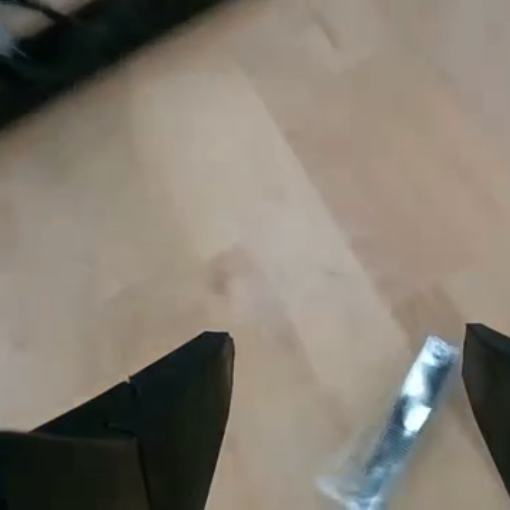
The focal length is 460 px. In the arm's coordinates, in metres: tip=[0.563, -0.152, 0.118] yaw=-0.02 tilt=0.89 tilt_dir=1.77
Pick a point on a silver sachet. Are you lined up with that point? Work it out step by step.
Silver sachet: pixel (397, 422)
Where the gripper would land if lowered straight down: (395, 420)
Offset right in the image: about 0.000 m
Offset up in the image: about -0.001 m
Image right, in the arm's axes = (cos(yaw), sin(yaw)) = (cos(-0.02), sin(-0.02)) = (1.000, -0.020)
Image up, in the arm's axes = (-sin(yaw), cos(yaw)) = (0.020, 1.000)
Move = offset right * image right + offset up * image up = 0.000 * (1.000, -0.020) + (-0.001) * (0.020, 1.000) = (0.000, -0.001) m
Target = tip + move = (0.563, -0.152) + (0.000, -0.001) = (0.563, -0.153) m
Length of the move = sqrt(0.000^2 + (-0.001)^2) = 0.001 m
Lined up (within 0.02 m)? 0.001 < 0.02, so yes
